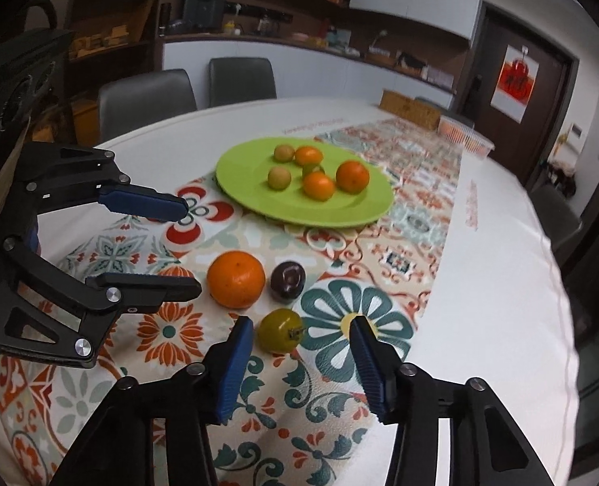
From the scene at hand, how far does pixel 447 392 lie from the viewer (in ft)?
0.211

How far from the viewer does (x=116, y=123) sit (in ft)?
2.005

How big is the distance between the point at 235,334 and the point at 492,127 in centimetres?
251.7

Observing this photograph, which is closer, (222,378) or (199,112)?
(222,378)

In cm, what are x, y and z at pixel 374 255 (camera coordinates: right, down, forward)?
(7.2, 1.2, 23.4)

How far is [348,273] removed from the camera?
211mm

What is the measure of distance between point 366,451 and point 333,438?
0.93 inches

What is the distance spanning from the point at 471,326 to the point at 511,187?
76.9 cm

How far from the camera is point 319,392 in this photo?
13.4 cm

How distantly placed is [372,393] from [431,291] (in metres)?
0.167

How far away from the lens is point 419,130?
77.2 centimetres

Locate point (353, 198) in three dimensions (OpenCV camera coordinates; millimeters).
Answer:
(64, -54, 292)

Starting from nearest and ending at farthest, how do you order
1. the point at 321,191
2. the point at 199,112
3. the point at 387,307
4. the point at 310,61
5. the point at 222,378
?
the point at 222,378
the point at 387,307
the point at 321,191
the point at 199,112
the point at 310,61

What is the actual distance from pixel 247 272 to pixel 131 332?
97 mm

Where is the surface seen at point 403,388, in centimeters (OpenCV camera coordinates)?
(3.6, 5.0, 7.0)

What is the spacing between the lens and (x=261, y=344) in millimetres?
153

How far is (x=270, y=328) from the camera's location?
0.465 ft

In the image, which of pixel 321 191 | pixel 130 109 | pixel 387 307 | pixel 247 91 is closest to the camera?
pixel 387 307

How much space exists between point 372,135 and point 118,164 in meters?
0.547

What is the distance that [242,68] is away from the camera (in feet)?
3.108

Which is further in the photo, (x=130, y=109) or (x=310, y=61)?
(x=310, y=61)

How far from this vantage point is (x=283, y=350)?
0.141 meters

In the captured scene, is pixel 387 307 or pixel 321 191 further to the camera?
pixel 321 191
